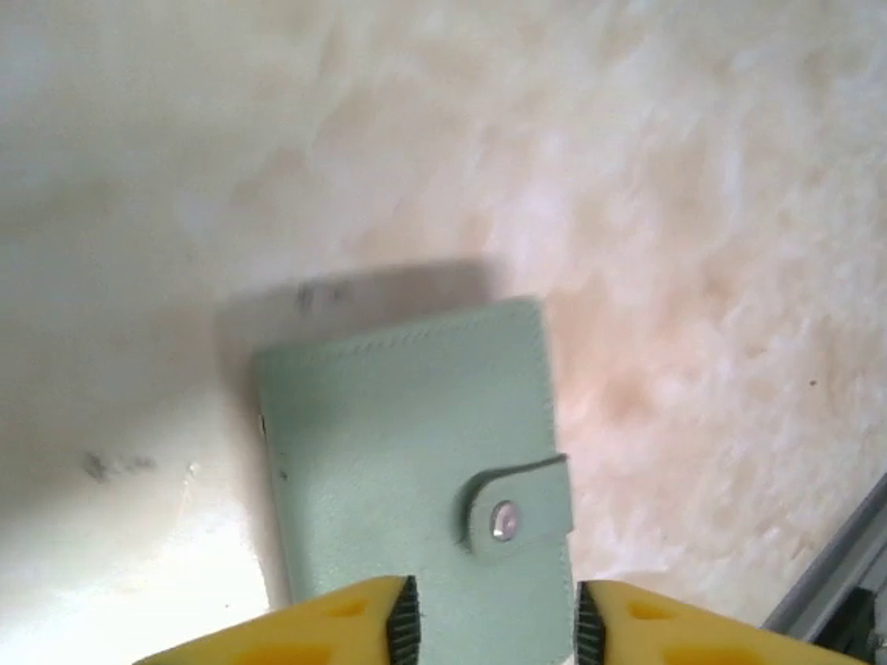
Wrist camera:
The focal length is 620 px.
- Do we move right or left to line up with the closed wallet seen at (412, 472)?
[A] right
[B] left
- [B] left
- Along the approach direction, how far must the gripper still advance to reach the closed wallet seen at (412, 472)?
[A] 3 cm
[B] 5 cm
- [B] 5 cm
